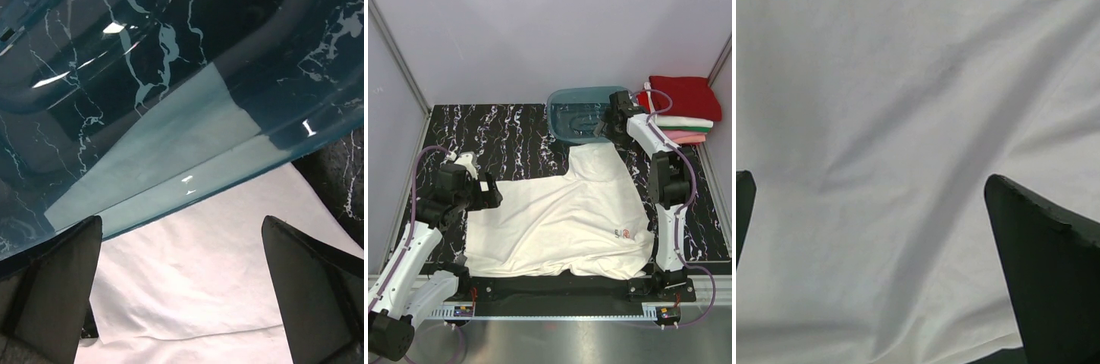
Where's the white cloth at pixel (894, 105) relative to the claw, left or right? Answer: Right
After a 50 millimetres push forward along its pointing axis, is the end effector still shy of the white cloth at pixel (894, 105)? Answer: Yes
